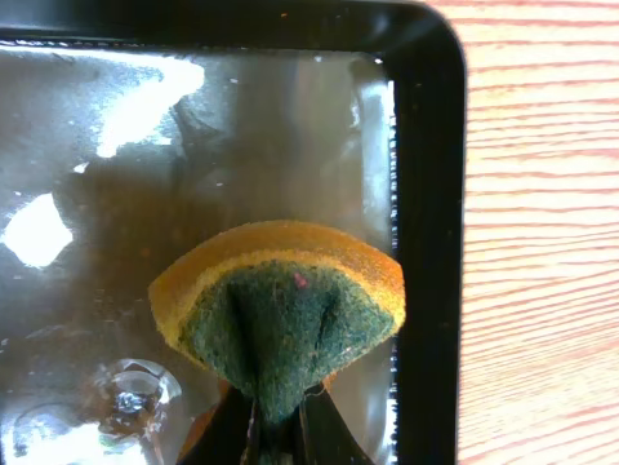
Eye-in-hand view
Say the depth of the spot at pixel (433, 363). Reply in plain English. It's about 19.1 cm away.
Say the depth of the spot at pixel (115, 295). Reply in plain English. It's about 15.8 cm away.
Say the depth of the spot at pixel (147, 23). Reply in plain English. It's about 13.4 cm away.
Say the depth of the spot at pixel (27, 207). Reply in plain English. It's about 14.1 cm away.
